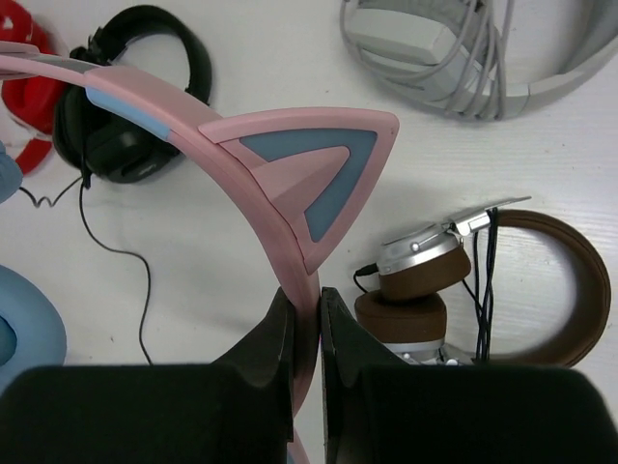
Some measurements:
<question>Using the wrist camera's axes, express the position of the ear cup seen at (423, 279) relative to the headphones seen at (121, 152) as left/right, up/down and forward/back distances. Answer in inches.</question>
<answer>right: 10.7in; down: 4.5in; back: 3.3in</answer>
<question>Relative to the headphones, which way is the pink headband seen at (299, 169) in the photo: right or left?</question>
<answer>right</answer>
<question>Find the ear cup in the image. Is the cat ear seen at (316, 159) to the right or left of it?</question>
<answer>left</answer>
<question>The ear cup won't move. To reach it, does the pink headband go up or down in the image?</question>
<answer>down</answer>
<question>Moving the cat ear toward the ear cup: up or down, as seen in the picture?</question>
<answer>down</answer>
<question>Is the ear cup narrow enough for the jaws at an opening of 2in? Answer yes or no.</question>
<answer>yes</answer>
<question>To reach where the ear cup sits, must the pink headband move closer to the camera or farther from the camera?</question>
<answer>farther</answer>
